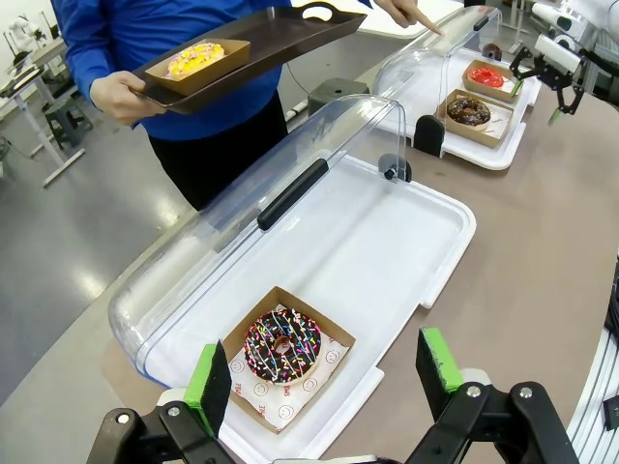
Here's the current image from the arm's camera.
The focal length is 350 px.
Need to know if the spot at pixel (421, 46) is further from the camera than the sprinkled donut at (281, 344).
Yep
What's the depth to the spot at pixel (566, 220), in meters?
0.475 m or so.
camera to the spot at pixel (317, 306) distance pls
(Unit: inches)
The spot at pixel (317, 306) sits about 18.0 in away.
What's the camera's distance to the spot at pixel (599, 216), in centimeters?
Depth: 46.8 cm.
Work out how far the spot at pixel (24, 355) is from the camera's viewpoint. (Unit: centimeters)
It's 146.2 cm away.
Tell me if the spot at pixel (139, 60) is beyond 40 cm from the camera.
Yep
